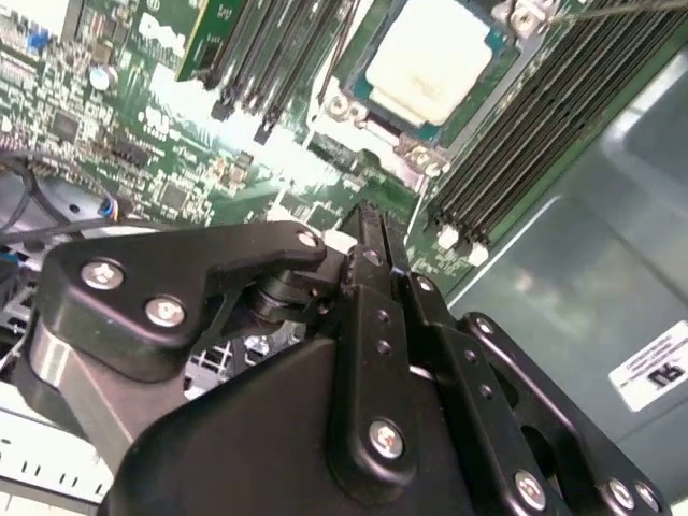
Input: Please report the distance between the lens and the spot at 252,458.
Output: The spot at 252,458 lies at roughly 2.2 in from the camera.
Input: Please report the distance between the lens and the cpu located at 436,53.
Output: The cpu located at 436,53 lies at roughly 7.0 in from the camera.
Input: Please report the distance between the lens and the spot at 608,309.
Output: The spot at 608,309 lies at roughly 6.3 in from the camera.
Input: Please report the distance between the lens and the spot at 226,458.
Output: The spot at 226,458 lies at roughly 2.2 in from the camera.
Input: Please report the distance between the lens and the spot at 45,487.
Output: The spot at 45,487 lies at roughly 9.0 in from the camera.
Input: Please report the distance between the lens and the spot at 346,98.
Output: The spot at 346,98 lies at roughly 7.5 in from the camera.
